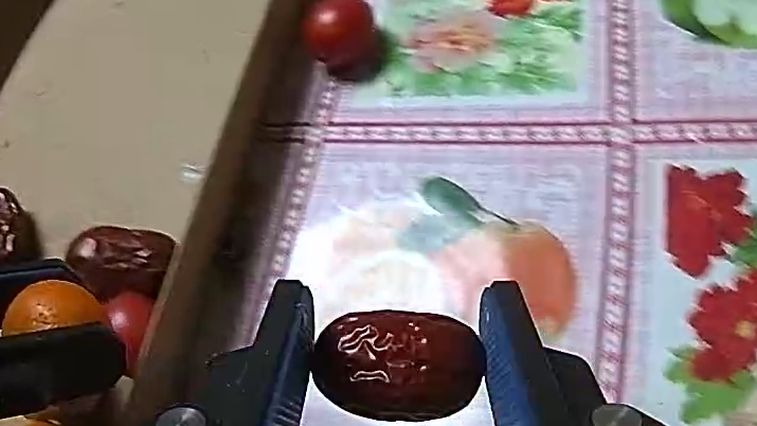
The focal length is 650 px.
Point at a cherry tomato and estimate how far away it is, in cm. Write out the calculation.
Position in the image: (342, 36)
Opposite edges: (305, 44), (374, 23)
Size in the image = √((374 − 305)² + (44 − 23)²) = 72 px
Real size ≈ 3.0 cm
Depth = focal length × real size ÷ size in the image = 650 × 3.0 ÷ 72 = 27.1 cm
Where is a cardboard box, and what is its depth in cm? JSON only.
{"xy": [107, 84], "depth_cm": 32.1}
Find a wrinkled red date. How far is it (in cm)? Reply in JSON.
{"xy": [383, 366], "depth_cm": 11.2}
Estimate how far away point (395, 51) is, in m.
0.284
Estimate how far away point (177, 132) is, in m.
0.290
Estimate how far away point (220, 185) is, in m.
0.241
